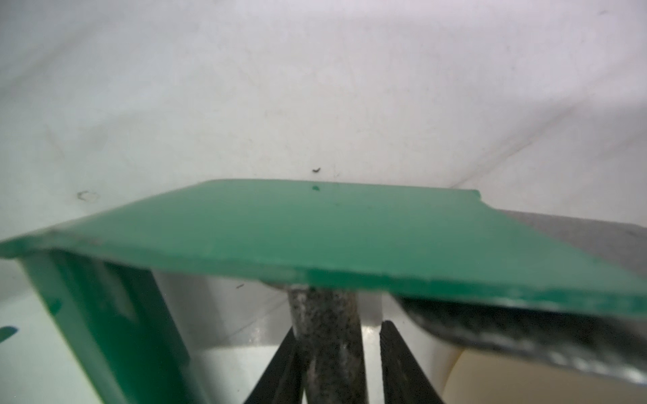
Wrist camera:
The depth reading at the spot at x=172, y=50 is 7.0 cm.
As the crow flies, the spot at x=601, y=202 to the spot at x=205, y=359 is 18.1 cm.
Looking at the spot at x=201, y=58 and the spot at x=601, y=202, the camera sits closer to the spot at x=201, y=58.
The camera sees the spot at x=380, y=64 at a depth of 7.9 cm.
